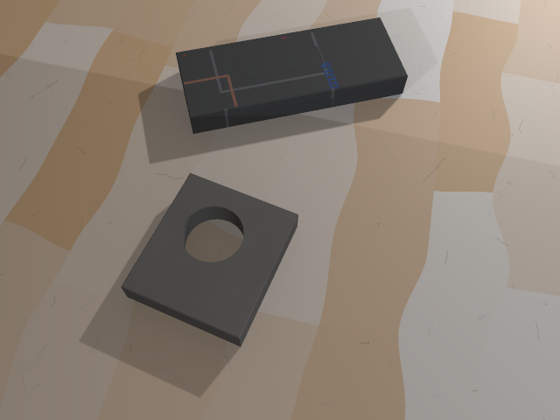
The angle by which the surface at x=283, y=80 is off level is 0°.
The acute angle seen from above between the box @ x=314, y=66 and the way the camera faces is 75°.
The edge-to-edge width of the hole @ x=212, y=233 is 1.3 inches.
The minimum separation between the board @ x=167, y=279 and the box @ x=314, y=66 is 1.5 inches.
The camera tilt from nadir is 29°.
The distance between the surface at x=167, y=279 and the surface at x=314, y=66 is 6.3 inches.
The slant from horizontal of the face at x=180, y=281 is 0°.
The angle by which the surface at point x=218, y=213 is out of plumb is 0°.
